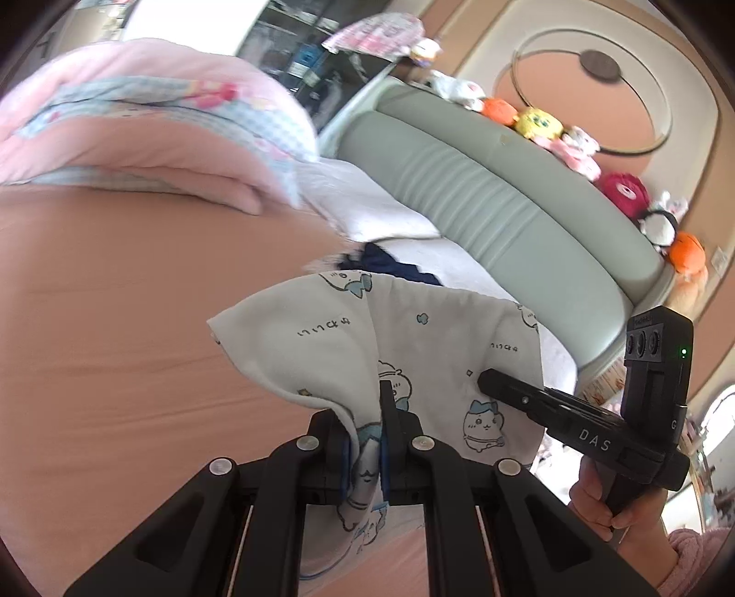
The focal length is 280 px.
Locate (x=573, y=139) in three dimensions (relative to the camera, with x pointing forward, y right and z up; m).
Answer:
(0.680, 0.775, 0.643)

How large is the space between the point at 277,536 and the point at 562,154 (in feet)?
3.70

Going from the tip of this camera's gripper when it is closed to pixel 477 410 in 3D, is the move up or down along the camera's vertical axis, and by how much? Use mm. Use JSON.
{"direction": "down", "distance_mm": 29}

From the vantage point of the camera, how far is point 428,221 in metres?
0.99

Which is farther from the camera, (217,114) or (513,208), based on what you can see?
(513,208)

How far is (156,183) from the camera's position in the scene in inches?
17.41

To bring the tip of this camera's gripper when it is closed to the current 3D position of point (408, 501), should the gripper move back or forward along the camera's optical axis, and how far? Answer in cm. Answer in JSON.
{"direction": "back", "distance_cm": 6.2}

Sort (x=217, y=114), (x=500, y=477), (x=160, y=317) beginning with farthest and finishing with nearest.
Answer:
1. (x=217, y=114)
2. (x=160, y=317)
3. (x=500, y=477)

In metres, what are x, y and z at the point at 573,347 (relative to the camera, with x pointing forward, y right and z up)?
(0.711, 0.662, -0.108)

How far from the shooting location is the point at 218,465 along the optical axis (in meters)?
0.06

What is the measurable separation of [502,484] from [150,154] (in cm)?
63.9

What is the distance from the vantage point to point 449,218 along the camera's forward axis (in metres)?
0.95

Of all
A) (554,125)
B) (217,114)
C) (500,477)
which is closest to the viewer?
(500,477)

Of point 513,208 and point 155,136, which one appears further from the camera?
point 513,208

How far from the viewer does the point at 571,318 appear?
716 millimetres

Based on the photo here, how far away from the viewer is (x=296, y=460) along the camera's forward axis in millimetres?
69

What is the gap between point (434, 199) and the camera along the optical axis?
978mm

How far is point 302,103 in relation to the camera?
163.1 centimetres

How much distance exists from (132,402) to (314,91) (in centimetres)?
222.1

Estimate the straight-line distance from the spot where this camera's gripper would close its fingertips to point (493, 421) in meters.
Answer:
0.10

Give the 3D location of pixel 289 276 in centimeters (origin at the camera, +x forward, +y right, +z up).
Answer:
(50.2, -13.6, 6.8)

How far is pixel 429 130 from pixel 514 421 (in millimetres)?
1223

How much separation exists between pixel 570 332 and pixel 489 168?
65.2 centimetres

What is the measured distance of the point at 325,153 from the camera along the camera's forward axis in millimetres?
1348

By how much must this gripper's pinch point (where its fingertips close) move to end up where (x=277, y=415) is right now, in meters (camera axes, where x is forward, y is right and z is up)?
(0.169, -0.099, -0.082)

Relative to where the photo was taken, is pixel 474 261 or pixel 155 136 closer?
pixel 155 136

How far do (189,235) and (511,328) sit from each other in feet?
1.72
